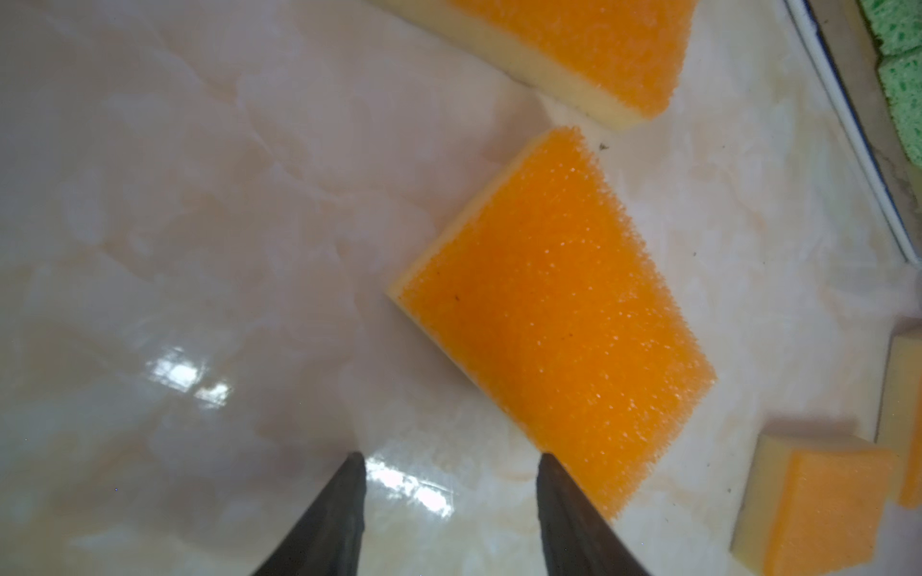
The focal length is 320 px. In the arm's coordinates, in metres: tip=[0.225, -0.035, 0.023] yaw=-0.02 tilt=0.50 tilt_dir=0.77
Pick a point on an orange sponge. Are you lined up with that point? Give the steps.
Orange sponge: pixel (549, 319)
Spot straight below the gripper: (426, 440)
Error right in the picture ≈ 0.033 m
Error up in the picture ≈ 0.041 m
Picture right, in the arm's axes = (cos(yaw), sin(yaw)) = (cos(-0.02), sin(-0.02)) = (1.000, -0.020)
Picture up, in the arm's axes = (-sin(yaw), cos(yaw)) = (0.020, 1.000)
Move = error right × picture right + error up × picture up = 0.033 × (1.000, -0.020) + 0.041 × (0.020, 1.000) = (0.034, 0.040) m
Goal = tip + move = (0.225, -0.035) + (0.034, 0.040) = (0.259, 0.005) m
Distance to move = √(0.034² + 0.040²) = 0.052 m
Lined up (within 0.02 m)? 0.052 ≥ 0.02, so no
